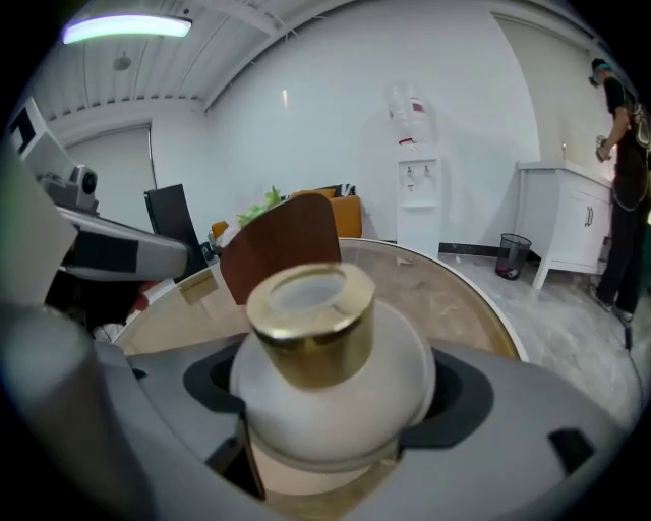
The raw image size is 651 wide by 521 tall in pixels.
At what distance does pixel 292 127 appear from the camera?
1.39m

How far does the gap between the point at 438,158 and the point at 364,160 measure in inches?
26.70

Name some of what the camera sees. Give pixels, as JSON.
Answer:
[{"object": "gold lid", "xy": [311, 320]}]

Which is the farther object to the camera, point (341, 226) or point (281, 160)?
point (281, 160)

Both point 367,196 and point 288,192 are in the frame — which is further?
point 288,192

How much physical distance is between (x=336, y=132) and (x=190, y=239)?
1853 mm

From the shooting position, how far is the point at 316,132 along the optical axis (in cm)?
131.3

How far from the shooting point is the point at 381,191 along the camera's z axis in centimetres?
130.3

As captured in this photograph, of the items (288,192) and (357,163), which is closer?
(357,163)

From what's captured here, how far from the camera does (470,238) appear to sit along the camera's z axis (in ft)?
3.49

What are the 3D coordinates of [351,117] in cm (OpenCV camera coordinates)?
(21.6, -131.8, 110.8)

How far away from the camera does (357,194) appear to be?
1426 mm

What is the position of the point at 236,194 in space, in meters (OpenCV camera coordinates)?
(-1.547, -1.112, 2.267)

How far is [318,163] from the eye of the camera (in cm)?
145.6

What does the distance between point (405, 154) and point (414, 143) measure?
10.2 cm

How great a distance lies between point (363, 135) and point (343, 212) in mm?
780

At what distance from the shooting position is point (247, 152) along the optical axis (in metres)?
1.80

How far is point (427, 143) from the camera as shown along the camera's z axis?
2.476 feet
